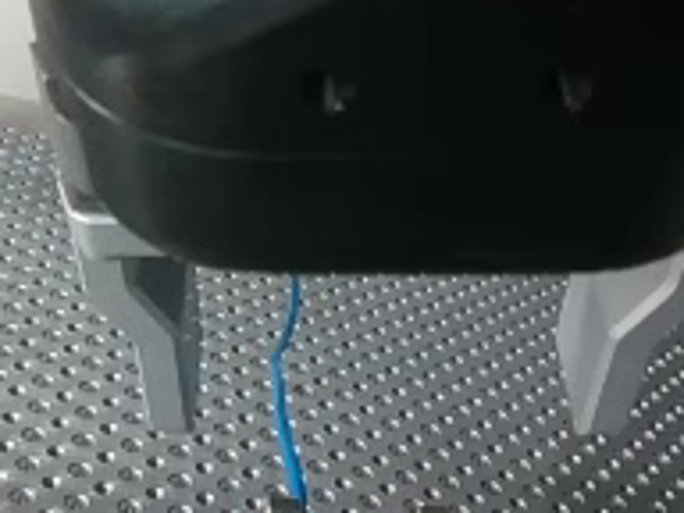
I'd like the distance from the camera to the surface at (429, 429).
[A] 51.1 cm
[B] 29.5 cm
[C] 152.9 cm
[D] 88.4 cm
[A]
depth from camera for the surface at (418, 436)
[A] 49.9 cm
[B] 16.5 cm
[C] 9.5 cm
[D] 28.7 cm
[A]
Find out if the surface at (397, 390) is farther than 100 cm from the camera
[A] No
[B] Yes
[A]
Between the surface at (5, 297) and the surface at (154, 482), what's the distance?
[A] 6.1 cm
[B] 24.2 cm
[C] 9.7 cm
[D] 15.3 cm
[D]
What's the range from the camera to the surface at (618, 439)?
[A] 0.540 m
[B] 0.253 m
[A]
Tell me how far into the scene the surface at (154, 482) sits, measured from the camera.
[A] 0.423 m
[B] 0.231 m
[A]
